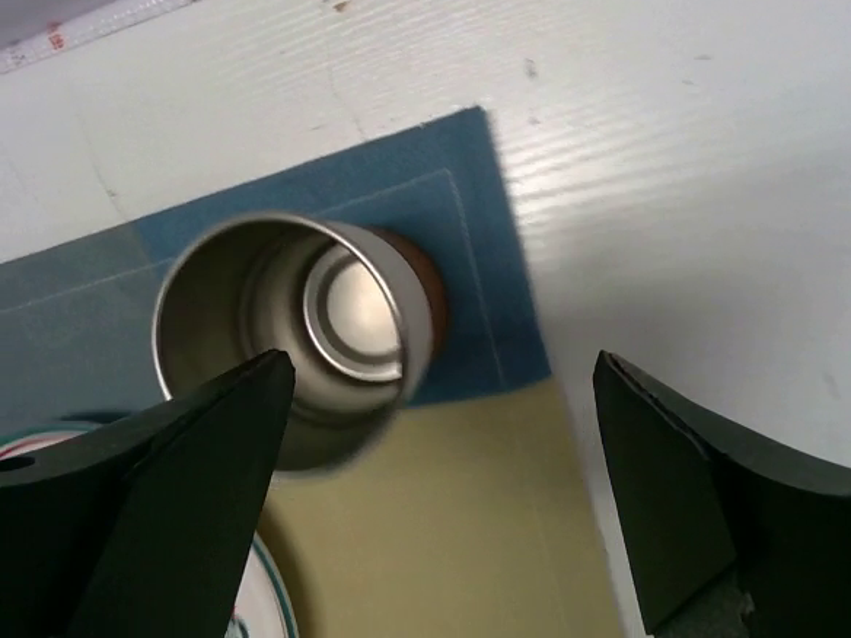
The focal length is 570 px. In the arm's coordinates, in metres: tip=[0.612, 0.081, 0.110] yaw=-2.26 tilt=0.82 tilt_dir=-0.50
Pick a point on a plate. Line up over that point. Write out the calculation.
Plate: pixel (264, 616)
Where the gripper would land: (495, 323)
Error right in the picture ≈ -0.109 m
Error up in the picture ≈ -0.144 m
Picture right, in the arm's axes = (cos(yaw), sin(yaw)) = (cos(-2.26), sin(-2.26)) = (-0.636, -0.772)
Picture up, in the arm's axes = (-sin(yaw), cos(yaw)) = (0.772, -0.636)
Move = error right × picture right + error up × picture up = -0.109 × (-0.636, -0.772) + (-0.144) × (0.772, -0.636) = (-0.042, 0.176) m
Target = tip + move = (0.612, 0.081) + (-0.042, 0.176) = (0.570, 0.257) m
Length of the move = √((-0.042)² + 0.176²) = 0.181 m
Lined up to begin with (within 0.02 m)? 0.181 ≥ 0.02, so no
